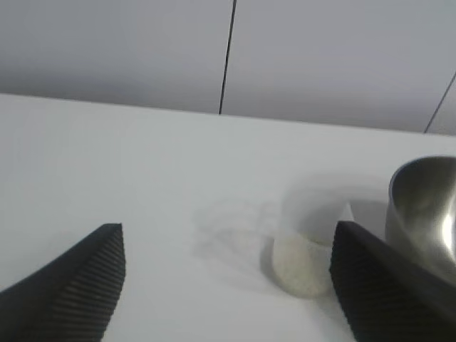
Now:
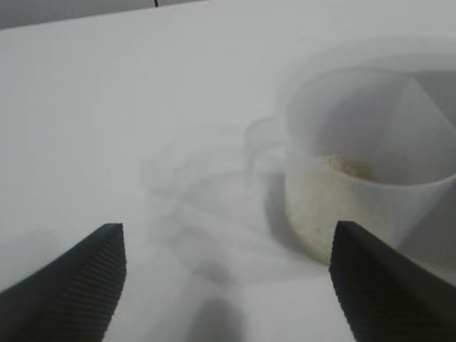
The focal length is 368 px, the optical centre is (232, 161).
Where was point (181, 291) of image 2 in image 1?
[203, 285]
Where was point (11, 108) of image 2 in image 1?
[121, 159]
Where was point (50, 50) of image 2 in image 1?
[148, 128]
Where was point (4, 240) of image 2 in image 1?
hidden
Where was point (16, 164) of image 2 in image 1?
[120, 193]
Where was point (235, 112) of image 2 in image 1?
[255, 195]
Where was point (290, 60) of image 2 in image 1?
[296, 171]
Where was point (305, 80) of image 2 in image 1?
[303, 186]
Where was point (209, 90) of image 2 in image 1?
[242, 177]
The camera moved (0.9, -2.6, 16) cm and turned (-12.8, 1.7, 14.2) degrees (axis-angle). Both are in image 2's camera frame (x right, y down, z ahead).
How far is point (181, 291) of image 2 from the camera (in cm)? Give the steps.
Match in image 1: (203, 285)
Lens distortion: small
Corrected for the turn = (203, 285) rotated by (12.8, -1.7, -14.2) degrees = (214, 204)
Parallax in y = 204 - 291 = -87 px
Pixels from centre = 204 - 161 = 43 px
Depth = (focal length * move down - pixels from centre * move ahead) / parallax = (368 * (-2.6) - 43 * 16) / (-87) = (-956.8 - 688) / (-87) = -1644.8 / (-87) = 18.9 cm
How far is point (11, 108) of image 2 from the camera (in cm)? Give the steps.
Match in image 1: (121, 159)
Lens distortion: small
Corrected for the turn = (121, 159) rotated by (12.8, -1.7, -14.2) degrees = (100, 106)
Parallax in x = 100 - 11 = 89 px
Pixels from centre = 100 - 232 = -132 px
Depth = (focal length * move right - pixels from centre * move ahead) / parallax = (368 * 0.9 - (-132) * 16) / 89 = (331.2 - (-2112)) / 89 = 2443.2 / 89 = 27.5 cm
